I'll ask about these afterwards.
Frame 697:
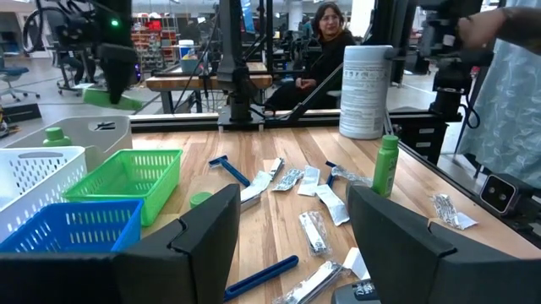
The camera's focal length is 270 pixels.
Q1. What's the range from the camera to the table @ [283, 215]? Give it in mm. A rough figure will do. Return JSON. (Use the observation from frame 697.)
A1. {"result_mm": 392}

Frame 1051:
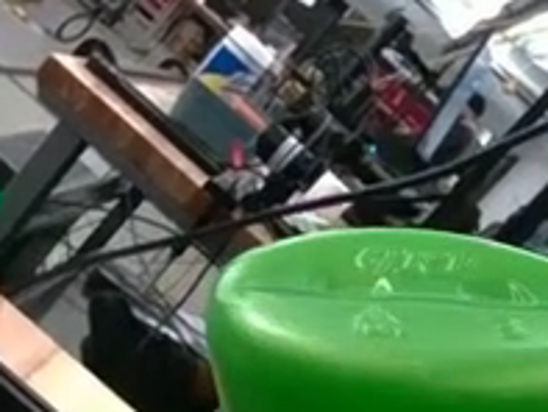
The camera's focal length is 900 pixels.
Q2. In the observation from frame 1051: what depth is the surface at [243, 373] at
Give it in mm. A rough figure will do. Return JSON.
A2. {"result_mm": 76}

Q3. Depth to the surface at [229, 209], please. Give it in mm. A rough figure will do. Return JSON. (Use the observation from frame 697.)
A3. {"result_mm": 86}

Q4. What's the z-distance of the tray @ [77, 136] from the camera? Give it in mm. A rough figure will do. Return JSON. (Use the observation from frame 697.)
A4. {"result_mm": 581}

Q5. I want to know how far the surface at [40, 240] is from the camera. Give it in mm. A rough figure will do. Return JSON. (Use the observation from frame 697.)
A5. {"result_mm": 300}

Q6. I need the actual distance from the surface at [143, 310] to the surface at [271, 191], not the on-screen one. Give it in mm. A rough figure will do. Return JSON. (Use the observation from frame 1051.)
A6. {"result_mm": 717}

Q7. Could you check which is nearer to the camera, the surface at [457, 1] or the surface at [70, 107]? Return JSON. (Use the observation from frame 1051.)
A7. {"result": "surface at [70, 107]"}

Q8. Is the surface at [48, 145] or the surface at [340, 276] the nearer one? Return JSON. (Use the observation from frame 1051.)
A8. {"result": "surface at [340, 276]"}

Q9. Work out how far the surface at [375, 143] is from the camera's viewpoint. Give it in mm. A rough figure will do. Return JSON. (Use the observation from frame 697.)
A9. {"result_mm": 635}

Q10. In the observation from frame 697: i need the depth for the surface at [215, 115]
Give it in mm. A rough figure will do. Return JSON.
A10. {"result_mm": 812}

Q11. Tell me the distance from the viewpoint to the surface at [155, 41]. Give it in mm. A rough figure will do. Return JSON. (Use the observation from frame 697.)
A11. {"result_mm": 4004}

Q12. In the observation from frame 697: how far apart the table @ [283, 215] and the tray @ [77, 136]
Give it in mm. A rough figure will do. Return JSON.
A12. {"result_mm": 489}

